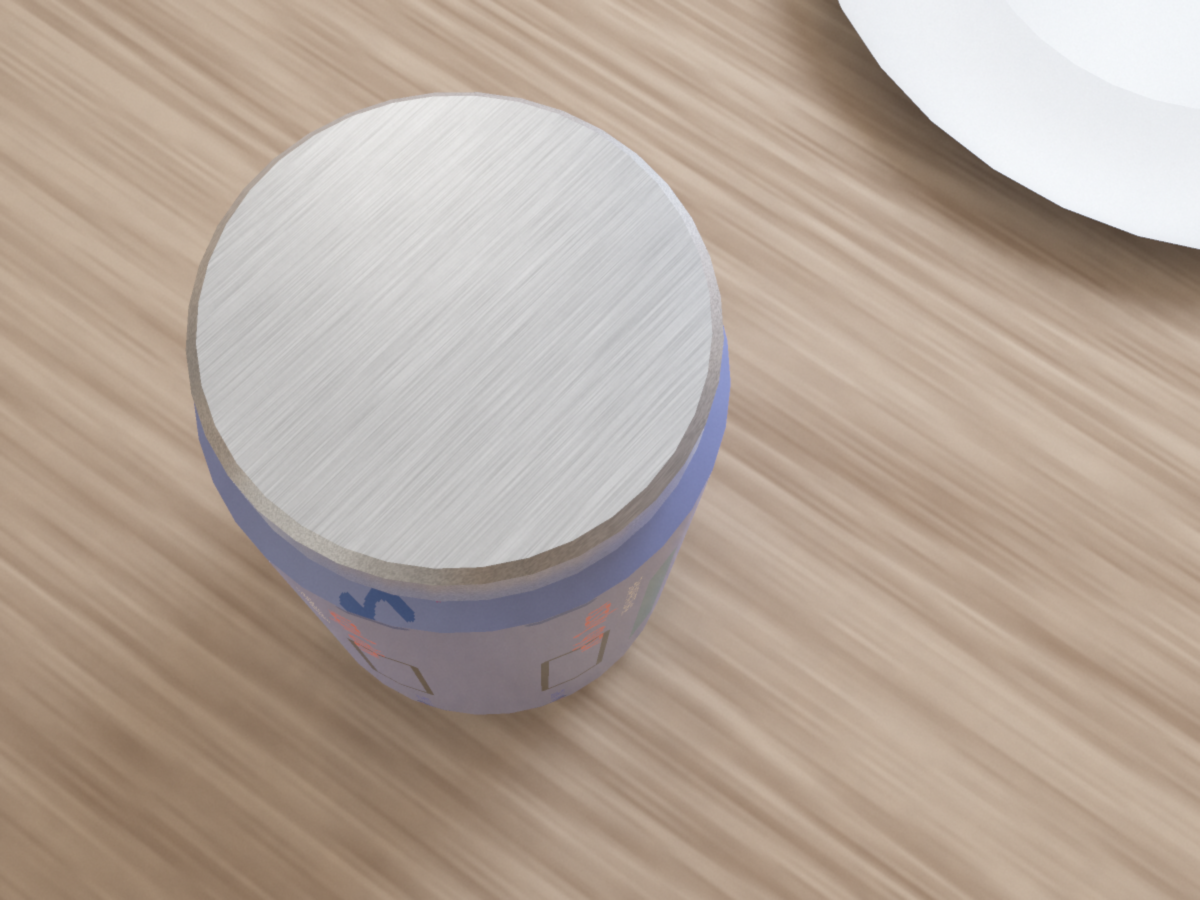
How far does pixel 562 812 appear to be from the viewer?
29.8 centimetres

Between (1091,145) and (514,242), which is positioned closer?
(514,242)

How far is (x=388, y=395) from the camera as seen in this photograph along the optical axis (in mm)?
188

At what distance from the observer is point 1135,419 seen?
33.4cm

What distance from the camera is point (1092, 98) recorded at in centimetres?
35.5

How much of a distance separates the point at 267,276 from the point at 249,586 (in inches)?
5.36

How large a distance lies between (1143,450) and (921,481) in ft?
0.192

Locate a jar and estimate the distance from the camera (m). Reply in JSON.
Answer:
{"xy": [463, 390], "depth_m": 0.189}

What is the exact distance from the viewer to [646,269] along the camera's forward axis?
196 mm

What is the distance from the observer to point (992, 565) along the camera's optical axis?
320 millimetres

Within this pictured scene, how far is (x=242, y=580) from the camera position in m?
0.312

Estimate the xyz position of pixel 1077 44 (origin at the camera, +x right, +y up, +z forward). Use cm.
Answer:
(13.4, 11.4, 36.4)

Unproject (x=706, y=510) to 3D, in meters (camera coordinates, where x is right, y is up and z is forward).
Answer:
(0.026, -0.015, 0.322)

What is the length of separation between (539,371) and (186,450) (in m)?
0.161

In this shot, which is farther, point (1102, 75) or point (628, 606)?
point (1102, 75)

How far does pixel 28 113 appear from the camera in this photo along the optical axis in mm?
348

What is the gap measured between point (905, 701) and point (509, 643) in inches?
5.28

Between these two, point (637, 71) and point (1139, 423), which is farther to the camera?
point (637, 71)
